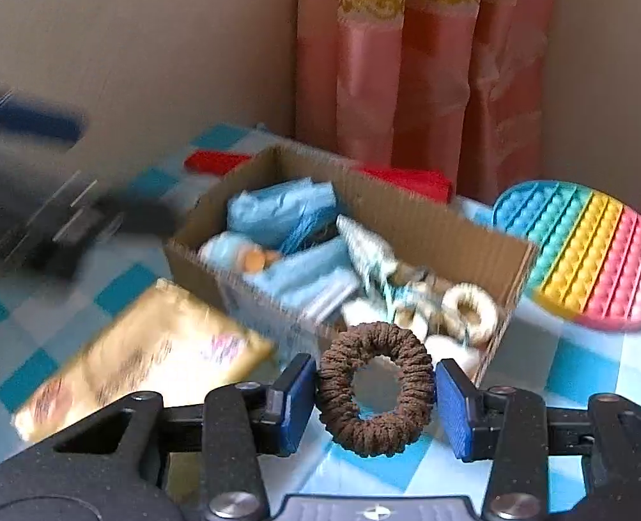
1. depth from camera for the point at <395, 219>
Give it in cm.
36.1cm
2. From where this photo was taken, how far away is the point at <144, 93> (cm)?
45.5cm
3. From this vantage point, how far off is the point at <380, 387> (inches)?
10.4in
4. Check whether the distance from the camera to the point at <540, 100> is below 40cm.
no
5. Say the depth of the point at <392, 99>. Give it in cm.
53.5cm
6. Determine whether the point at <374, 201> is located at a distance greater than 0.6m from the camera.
no
